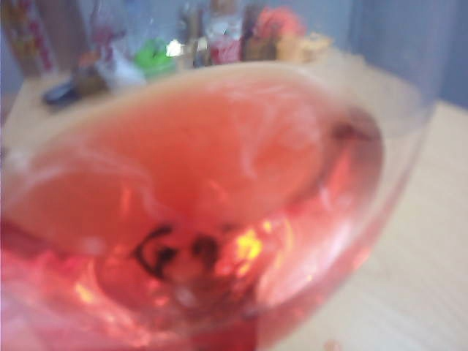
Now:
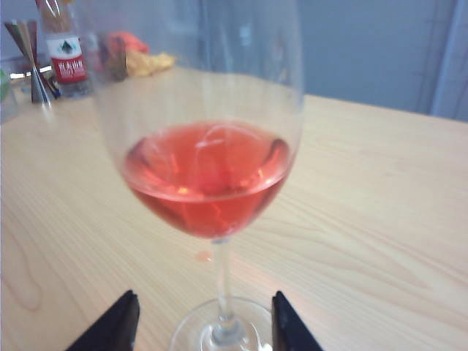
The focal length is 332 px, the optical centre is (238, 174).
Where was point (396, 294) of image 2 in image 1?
out of view
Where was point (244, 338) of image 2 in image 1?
out of view
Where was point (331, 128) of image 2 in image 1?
out of view
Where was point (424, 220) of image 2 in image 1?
out of view
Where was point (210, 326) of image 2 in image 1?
out of view
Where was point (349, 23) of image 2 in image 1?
out of view
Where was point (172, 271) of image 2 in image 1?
out of view
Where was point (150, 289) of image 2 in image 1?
out of view
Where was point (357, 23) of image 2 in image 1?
out of view
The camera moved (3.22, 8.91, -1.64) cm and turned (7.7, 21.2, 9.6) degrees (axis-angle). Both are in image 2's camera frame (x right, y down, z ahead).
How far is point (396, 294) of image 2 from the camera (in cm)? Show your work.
In image 1: out of view, so can't triangulate
Depth by eye ≈ 24.8 cm
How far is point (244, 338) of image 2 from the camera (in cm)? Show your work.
In image 1: out of view, so can't triangulate
Depth by eye ≈ 21.9 cm
